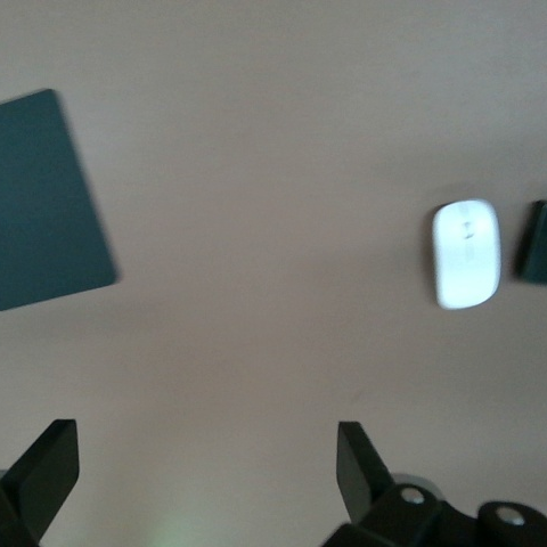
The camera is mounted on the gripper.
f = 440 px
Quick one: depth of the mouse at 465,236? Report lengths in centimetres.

42.7cm

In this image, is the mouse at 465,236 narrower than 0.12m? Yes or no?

Yes

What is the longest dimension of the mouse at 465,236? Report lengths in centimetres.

10.9cm

